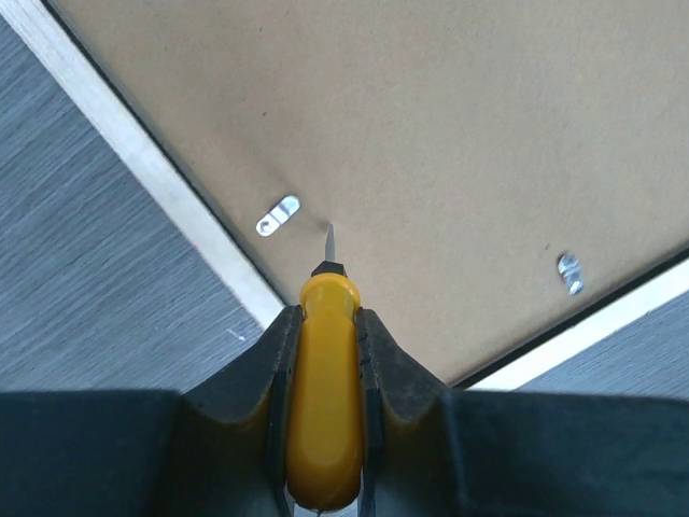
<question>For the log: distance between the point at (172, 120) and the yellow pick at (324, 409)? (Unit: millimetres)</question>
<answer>Close to 151 mm.</answer>
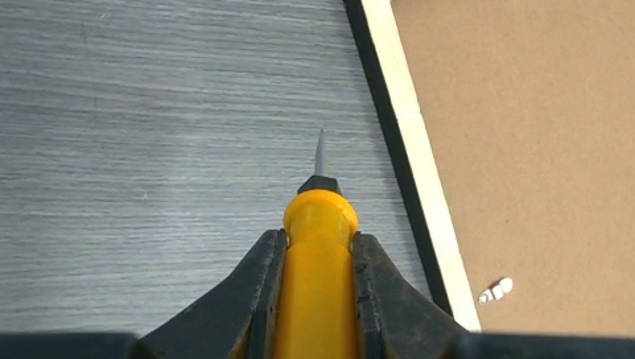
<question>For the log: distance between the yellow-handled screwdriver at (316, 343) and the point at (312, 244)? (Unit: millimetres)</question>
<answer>Close to 32 mm.</answer>
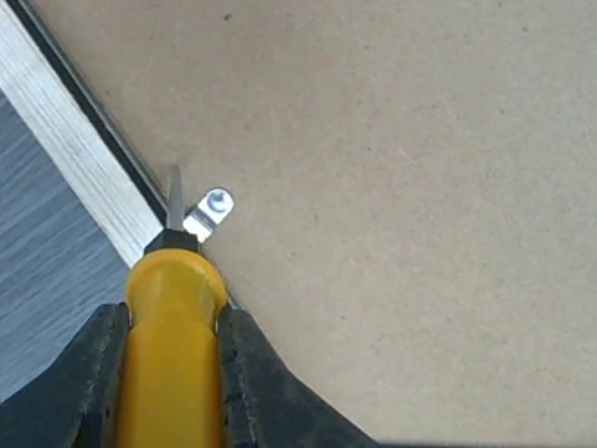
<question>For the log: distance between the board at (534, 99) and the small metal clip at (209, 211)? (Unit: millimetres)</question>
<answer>Close to 87 mm.</answer>
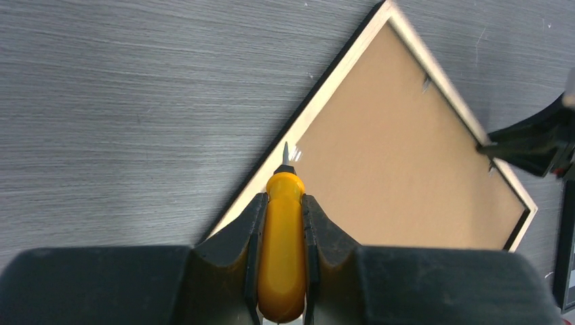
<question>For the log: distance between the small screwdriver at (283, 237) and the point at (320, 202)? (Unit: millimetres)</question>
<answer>Close to 232 mm.</answer>
